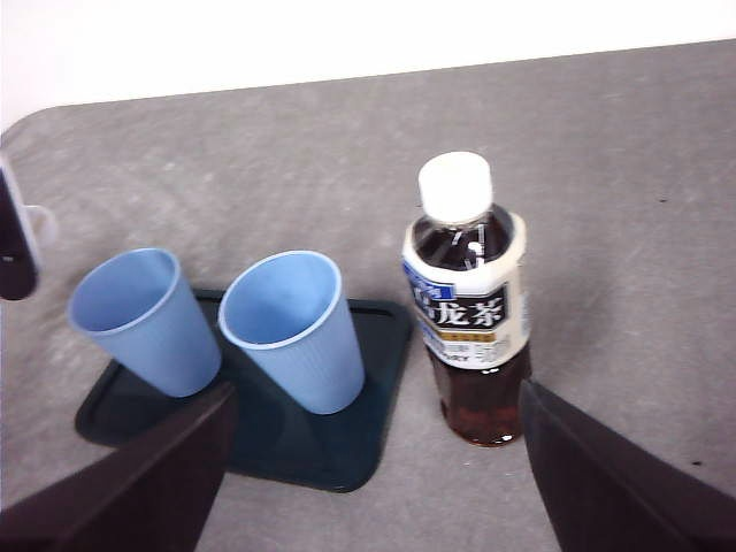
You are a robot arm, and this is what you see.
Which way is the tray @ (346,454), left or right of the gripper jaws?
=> Left
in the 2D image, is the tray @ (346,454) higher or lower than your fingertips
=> Lower
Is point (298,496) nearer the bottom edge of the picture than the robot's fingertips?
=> Yes
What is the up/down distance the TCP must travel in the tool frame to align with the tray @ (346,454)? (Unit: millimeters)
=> Down by 177 mm
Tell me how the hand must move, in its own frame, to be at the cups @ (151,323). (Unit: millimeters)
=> Left by 155 mm, down by 88 mm, forward by 215 mm
